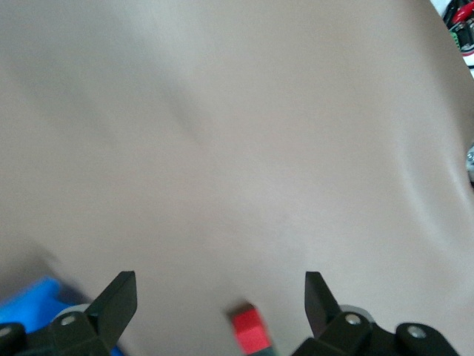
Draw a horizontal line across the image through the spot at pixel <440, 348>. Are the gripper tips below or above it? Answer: above
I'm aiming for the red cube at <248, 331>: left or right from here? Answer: right
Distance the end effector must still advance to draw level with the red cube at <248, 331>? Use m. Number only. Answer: 0.181
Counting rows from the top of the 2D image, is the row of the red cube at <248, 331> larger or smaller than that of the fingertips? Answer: larger
